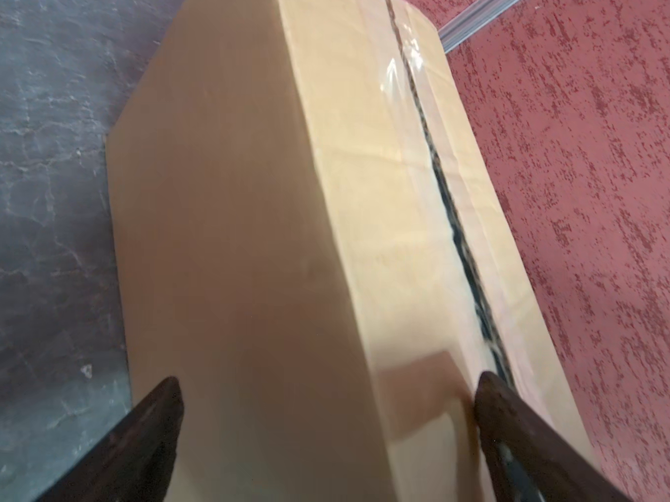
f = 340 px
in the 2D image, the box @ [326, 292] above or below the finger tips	above
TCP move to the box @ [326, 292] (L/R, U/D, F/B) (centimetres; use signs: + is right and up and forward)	0.1, 3.0, 0.5
